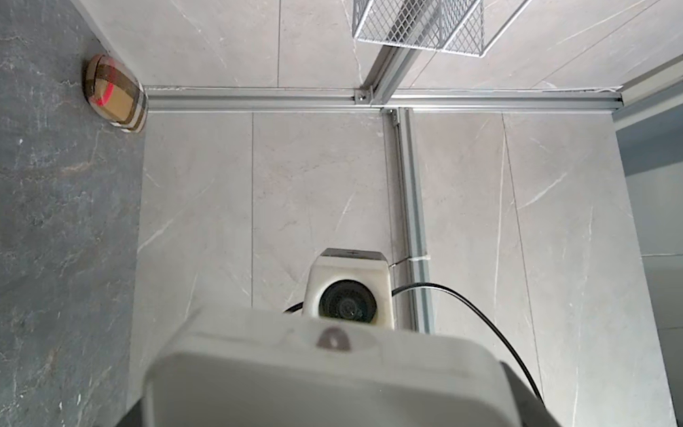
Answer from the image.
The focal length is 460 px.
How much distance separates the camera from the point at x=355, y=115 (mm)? ~881 millimeters
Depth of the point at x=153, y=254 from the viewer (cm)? ~79.1 centimeters
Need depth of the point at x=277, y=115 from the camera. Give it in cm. ~85.5 centimeters
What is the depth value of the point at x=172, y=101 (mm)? ~807 millimeters
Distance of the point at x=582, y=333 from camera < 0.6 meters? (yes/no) no
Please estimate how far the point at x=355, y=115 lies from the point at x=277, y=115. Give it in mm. ~153 millimeters
